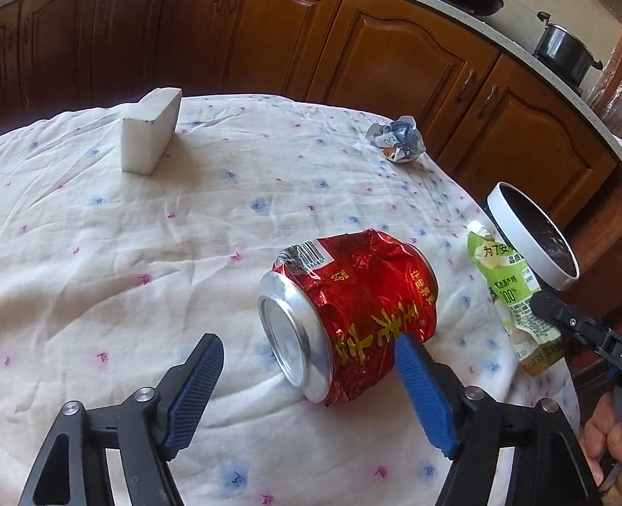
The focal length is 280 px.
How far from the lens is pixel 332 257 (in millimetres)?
145

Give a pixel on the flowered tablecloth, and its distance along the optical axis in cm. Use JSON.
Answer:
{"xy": [121, 247], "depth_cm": 17.3}

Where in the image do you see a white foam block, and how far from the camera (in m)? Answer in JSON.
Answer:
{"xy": [151, 131], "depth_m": 0.192}

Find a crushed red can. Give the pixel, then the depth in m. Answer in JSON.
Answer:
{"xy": [351, 316], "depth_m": 0.124}

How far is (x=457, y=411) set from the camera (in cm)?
6.7

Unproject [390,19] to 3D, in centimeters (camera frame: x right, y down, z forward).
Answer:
(22.6, -66.5, 60.4)

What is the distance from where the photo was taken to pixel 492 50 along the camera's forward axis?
1.675ft

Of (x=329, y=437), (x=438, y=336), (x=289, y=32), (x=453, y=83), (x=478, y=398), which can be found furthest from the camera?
(x=289, y=32)

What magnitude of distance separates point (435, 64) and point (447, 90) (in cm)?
8.2

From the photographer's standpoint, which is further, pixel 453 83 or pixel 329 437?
pixel 453 83

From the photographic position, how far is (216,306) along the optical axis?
0.172 meters

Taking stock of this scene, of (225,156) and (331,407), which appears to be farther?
(225,156)

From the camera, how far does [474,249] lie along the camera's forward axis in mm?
211

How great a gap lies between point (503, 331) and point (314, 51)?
0.938 metres

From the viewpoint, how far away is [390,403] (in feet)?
0.526

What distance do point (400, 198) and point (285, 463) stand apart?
273mm

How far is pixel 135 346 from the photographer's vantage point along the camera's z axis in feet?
0.460

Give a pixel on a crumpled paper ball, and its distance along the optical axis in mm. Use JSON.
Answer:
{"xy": [397, 138], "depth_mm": 347}

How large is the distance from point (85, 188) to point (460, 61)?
0.855 m

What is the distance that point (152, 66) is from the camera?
1.042m

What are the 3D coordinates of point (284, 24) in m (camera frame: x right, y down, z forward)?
(-0.089, -0.781, 0.763)
